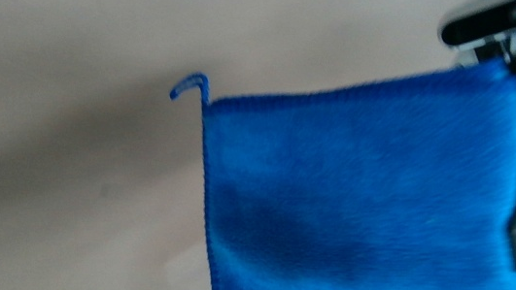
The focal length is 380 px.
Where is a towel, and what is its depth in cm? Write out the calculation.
Position in the image: (366, 196)
Endpoints: (207, 242), (506, 229)
Size in pixels = sqrt((506 - 207)^2 + (242 - 229)^2) = 299 px
True size: about 12.8 cm
Distance = focal length * true size / size in pixels = 380 * 12.8 / 299 = 16.3 cm
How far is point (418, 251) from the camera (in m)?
0.157
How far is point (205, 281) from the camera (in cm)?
72.6
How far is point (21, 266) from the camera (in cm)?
45.7
